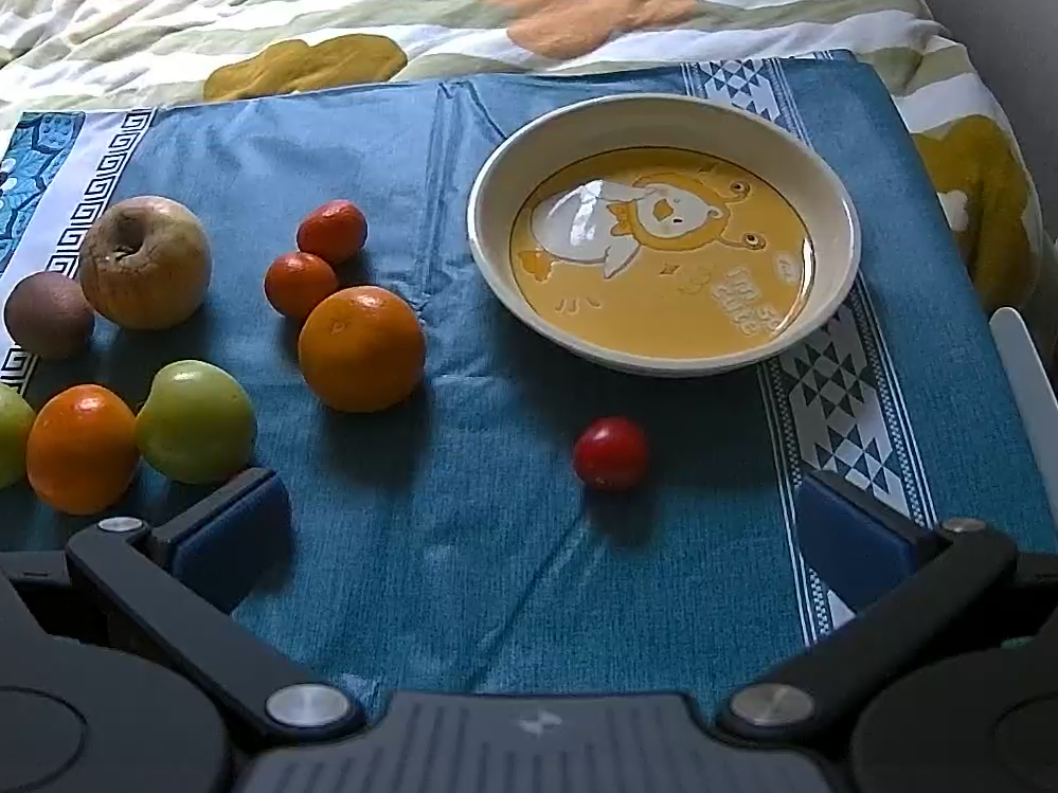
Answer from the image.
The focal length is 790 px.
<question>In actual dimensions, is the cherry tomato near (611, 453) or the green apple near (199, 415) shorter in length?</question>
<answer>cherry tomato</answer>
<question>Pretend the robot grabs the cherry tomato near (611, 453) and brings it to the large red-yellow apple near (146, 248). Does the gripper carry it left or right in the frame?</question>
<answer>left</answer>
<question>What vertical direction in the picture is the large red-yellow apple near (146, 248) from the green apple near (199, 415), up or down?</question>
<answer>up</answer>
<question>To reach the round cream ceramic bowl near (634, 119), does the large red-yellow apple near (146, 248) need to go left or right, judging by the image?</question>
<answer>right</answer>
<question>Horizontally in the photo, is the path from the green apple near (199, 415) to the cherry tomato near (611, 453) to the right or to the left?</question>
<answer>right</answer>
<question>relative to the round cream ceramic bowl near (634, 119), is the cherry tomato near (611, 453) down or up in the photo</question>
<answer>down</answer>
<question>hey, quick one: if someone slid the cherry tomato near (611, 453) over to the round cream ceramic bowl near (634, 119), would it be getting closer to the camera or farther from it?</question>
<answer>farther</answer>
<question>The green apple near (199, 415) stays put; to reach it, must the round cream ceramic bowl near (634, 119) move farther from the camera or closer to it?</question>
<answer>closer</answer>
